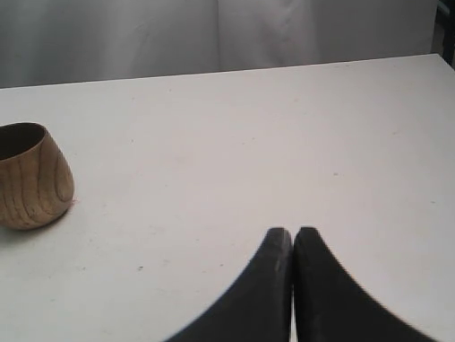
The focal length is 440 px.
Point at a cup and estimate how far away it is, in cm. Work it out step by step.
Position in the image: (31, 190)
Endpoints: (37, 124), (37, 228)
Span in pixels = 228 - 124 = 104 px
Real span: about 9.1 cm
Depth = focal length * real span / span in pixels = 440 * 9.1 / 104 = 38.5 cm
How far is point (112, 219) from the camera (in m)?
0.40
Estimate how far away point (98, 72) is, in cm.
87.9
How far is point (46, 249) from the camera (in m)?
0.37
